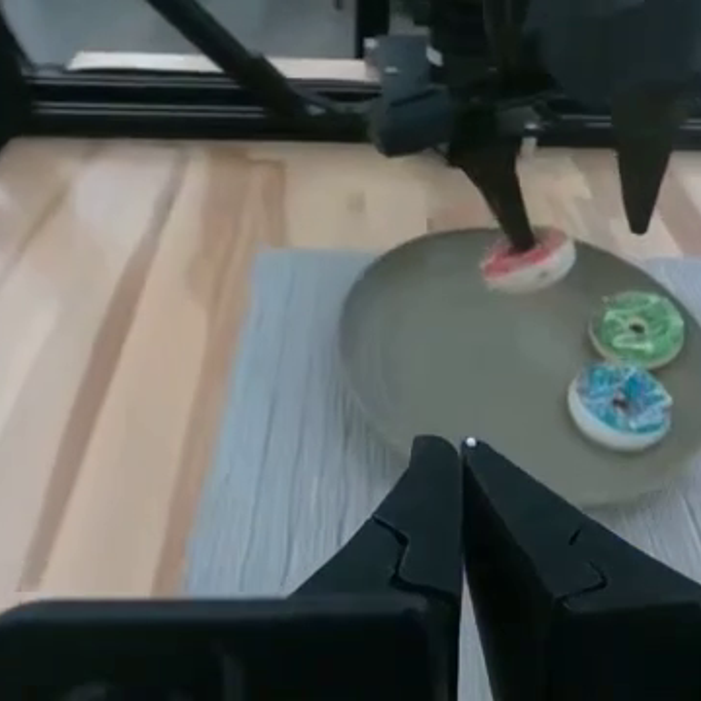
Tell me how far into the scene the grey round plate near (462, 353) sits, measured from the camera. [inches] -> Approximately 13.5 in.
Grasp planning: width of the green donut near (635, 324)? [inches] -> About 1.9 in.
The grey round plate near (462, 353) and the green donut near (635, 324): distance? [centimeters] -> About 9.8 cm, straight-line.
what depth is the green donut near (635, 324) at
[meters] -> That's 0.349 m.
